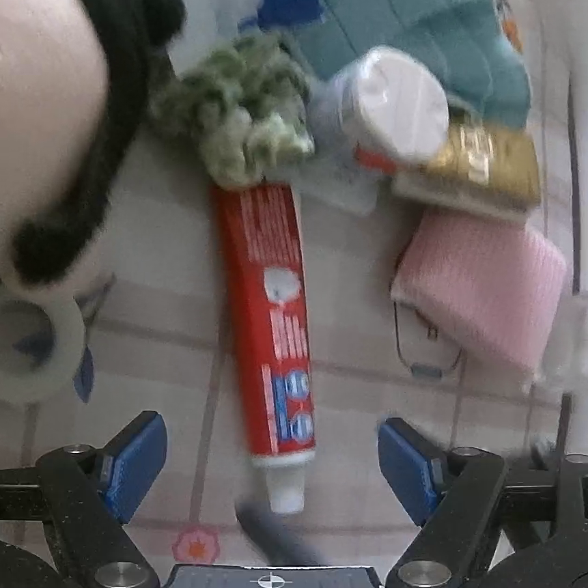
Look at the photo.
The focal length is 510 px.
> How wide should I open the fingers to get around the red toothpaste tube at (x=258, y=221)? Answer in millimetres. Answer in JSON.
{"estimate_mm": 29}
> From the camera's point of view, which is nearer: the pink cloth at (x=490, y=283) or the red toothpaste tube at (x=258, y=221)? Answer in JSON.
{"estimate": "red toothpaste tube"}
